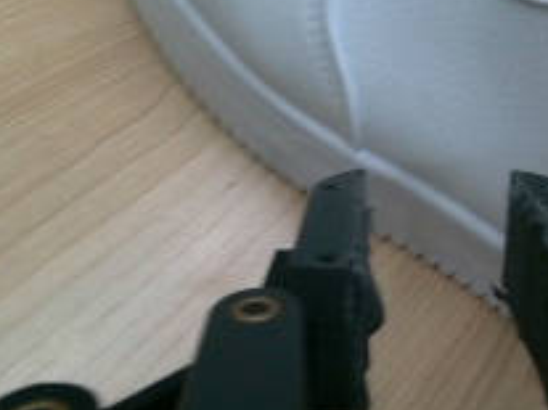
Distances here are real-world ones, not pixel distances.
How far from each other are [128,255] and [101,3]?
0.263 ft

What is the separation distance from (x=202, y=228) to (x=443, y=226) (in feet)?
0.208

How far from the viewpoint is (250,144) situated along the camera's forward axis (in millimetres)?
163

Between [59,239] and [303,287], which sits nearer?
[303,287]

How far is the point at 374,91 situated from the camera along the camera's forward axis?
123 millimetres

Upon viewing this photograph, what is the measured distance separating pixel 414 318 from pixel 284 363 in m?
0.093

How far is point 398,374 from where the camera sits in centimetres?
14.2

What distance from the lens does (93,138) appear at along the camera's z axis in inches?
6.52

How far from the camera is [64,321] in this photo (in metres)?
0.146

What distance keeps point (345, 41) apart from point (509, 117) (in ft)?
0.128

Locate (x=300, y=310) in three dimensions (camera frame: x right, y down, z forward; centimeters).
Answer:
(0.3, 1.3, 7.2)

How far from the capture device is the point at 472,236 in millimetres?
124

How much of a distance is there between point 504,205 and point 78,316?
103 mm

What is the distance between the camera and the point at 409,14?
0.372 feet

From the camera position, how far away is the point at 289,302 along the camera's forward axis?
72mm

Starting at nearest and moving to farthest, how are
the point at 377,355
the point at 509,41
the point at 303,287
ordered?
1. the point at 303,287
2. the point at 509,41
3. the point at 377,355

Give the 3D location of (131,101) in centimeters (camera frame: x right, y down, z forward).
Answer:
(-3.9, -2.9, 17.1)

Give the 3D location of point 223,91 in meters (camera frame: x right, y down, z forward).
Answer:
(-0.012, -0.030, 0.155)

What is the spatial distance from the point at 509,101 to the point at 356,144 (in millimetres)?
38

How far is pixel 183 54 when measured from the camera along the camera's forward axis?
0.162 metres

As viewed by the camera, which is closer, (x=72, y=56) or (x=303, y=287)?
(x=303, y=287)

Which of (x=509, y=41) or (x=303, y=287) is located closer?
(x=303, y=287)

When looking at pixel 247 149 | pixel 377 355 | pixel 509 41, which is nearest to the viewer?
pixel 509 41
